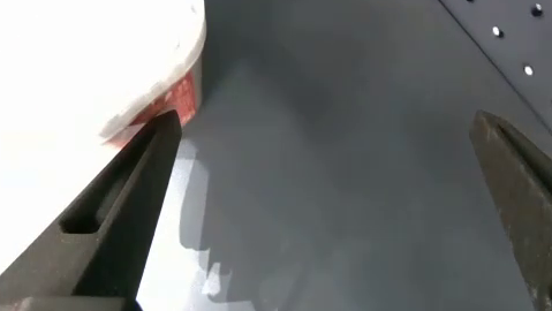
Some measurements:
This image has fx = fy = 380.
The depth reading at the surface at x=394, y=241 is 190 mm.
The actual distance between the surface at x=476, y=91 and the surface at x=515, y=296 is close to 112 mm.
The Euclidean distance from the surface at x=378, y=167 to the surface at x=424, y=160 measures 27 mm.
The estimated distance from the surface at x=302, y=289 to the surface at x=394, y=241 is 52 mm.
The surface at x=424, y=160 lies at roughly 197 mm from the camera.
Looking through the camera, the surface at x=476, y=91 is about 204 mm away.
